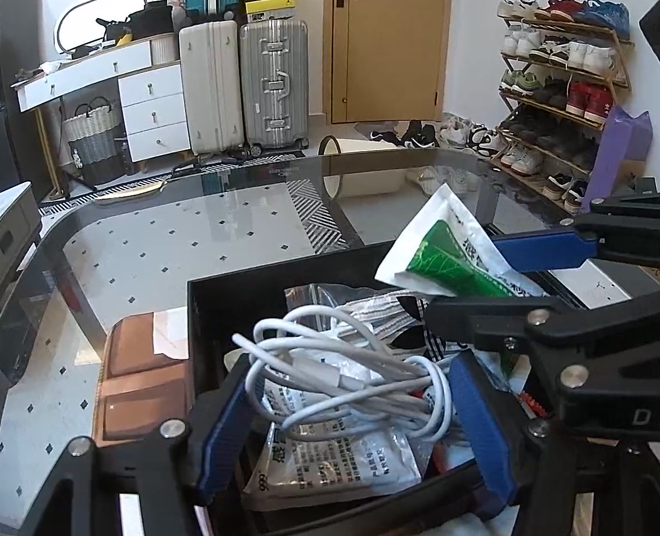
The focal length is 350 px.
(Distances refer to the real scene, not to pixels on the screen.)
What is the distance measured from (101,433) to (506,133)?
6.431 ft

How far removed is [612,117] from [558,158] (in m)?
0.38

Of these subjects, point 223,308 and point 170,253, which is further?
point 170,253

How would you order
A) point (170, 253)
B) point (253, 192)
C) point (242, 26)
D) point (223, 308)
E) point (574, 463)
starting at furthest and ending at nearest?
point (242, 26) > point (253, 192) > point (170, 253) > point (223, 308) > point (574, 463)

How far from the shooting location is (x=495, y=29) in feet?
5.33

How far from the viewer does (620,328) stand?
0.07 meters

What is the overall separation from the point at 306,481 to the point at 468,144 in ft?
6.99

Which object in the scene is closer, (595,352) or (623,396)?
(623,396)

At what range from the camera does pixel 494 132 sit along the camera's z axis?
1779mm

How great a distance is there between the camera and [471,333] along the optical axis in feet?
0.37

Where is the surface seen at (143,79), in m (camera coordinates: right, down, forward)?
(-0.971, -0.949, 1.389)

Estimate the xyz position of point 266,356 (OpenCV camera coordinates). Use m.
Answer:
(-0.018, 0.025, 0.093)

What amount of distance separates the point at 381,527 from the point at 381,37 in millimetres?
2548

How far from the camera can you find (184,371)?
0.20 meters

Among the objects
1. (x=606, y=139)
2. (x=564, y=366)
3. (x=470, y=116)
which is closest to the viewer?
(x=564, y=366)

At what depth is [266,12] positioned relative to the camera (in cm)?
142.8

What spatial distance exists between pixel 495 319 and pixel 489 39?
2391 millimetres

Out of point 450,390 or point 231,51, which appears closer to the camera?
point 450,390

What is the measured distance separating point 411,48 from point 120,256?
2.48 metres

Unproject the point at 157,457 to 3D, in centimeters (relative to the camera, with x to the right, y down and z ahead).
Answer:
(-3.9, 4.2, 6.2)

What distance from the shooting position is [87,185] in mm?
1649

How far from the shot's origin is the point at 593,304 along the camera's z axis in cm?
23.8

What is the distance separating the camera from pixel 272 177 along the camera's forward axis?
1.578 ft
